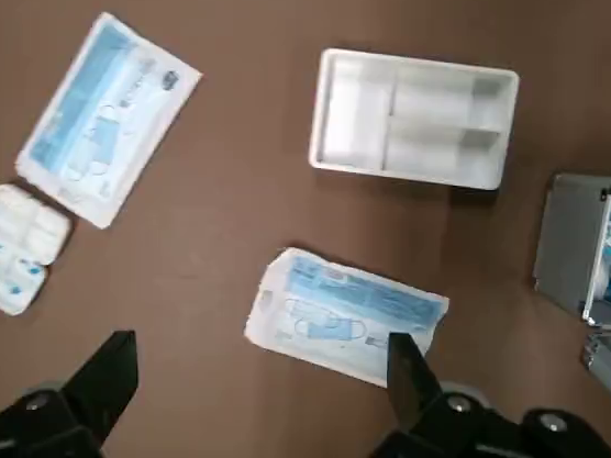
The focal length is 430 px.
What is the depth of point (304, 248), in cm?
56.9
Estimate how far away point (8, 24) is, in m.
0.56
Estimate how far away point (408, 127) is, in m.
0.55
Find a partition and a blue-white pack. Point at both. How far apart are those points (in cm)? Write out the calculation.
Partition: at (412, 121), depth ≈ 54.5 cm
Blue-white pack: at (343, 313), depth ≈ 56.0 cm
Offset in the image plane ≈ 26.5 cm
Depth offset = 56.0 - 54.5 = 1.5 cm
Distance = √(offset in the image plane² + depth offset²) = √(26.5² + 1.5²) = 26.5 cm
